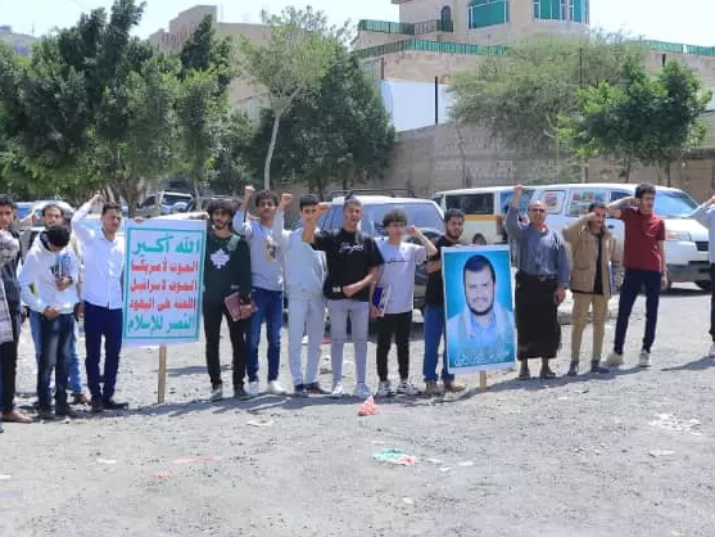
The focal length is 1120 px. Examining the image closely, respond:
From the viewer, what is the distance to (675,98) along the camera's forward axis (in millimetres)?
30411

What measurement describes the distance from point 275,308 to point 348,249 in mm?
904

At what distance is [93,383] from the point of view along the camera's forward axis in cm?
984

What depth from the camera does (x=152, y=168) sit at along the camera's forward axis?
33072 millimetres

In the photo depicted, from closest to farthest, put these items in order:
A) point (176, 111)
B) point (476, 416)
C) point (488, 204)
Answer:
point (476, 416) → point (488, 204) → point (176, 111)

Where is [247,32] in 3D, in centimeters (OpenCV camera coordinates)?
(-564, -1205, 5721)

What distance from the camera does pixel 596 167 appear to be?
35.9 meters

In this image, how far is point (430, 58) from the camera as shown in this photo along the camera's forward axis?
48.9m

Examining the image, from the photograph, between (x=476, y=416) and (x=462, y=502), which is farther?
(x=476, y=416)

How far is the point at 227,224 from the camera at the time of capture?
10.2m

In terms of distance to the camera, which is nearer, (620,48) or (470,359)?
(470,359)

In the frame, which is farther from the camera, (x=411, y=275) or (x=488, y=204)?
(x=488, y=204)

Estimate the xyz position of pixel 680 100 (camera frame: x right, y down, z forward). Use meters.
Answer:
(8.89, -4.60, 30.41)

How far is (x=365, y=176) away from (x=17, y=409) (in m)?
36.2

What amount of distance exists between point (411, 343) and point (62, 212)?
5.60 meters

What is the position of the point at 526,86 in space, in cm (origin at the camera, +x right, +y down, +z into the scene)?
(585, -628, 3840)

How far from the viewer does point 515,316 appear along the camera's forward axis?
424 inches

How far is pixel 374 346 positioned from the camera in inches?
560

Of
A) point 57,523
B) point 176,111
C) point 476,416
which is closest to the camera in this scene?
point 57,523

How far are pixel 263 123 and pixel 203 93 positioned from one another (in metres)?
11.2

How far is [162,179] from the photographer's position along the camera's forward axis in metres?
35.9

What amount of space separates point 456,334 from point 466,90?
100 ft

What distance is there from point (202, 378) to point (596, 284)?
4.18 metres
